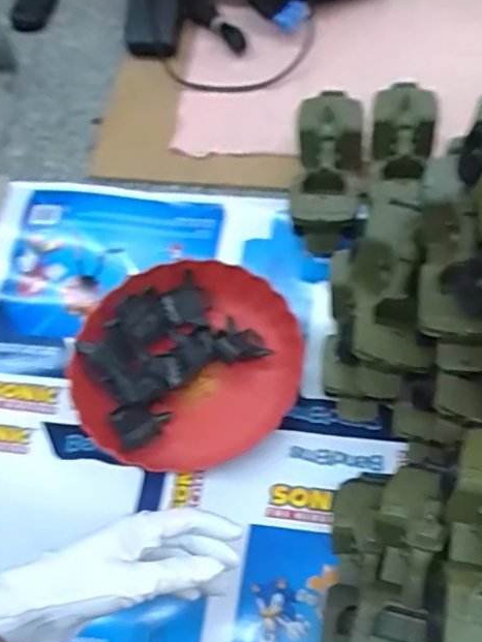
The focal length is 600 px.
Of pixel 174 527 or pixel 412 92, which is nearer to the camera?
pixel 174 527

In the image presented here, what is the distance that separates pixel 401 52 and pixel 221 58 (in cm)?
24.5

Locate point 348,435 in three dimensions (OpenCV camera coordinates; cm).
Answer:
(11.5, 12.4, 62.2)

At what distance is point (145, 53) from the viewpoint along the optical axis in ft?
3.07

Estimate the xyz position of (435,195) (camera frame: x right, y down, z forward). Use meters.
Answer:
(0.165, -0.101, 0.516)

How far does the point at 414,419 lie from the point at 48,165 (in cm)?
58.7

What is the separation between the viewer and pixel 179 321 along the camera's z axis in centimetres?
70.8

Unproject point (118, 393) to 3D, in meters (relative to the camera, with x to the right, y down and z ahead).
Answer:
(-0.129, 0.082, 0.659)

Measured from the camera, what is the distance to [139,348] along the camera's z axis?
68.5 cm

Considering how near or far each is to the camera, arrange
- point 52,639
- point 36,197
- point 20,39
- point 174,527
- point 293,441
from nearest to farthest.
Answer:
point 52,639 < point 174,527 < point 293,441 < point 36,197 < point 20,39

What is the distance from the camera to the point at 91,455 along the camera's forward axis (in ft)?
2.15

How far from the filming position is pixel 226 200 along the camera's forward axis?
0.81 meters

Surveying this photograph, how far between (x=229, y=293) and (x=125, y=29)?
1.599ft

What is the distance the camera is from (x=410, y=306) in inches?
20.76

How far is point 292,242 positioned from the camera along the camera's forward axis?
0.75 m

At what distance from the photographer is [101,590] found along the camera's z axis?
0.34 metres

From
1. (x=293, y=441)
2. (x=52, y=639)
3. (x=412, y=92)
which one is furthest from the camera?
(x=412, y=92)

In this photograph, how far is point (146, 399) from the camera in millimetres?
656

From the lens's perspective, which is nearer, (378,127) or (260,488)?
(260,488)

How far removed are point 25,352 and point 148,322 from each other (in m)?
0.15

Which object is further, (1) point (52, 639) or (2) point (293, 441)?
(2) point (293, 441)

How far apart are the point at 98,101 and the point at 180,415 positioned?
475mm

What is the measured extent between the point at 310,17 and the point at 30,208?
449 millimetres
